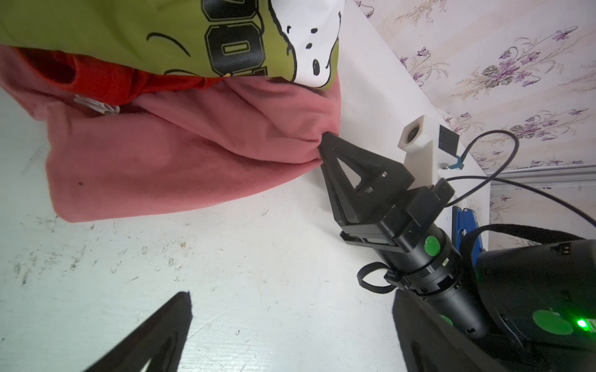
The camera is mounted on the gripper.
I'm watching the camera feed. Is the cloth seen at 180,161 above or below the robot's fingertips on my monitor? above
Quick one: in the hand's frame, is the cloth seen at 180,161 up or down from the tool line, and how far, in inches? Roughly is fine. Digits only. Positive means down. -1
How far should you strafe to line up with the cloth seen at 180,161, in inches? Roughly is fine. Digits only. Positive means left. +4
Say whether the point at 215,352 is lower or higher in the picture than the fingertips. lower
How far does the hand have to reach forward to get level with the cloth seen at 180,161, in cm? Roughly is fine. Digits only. 10
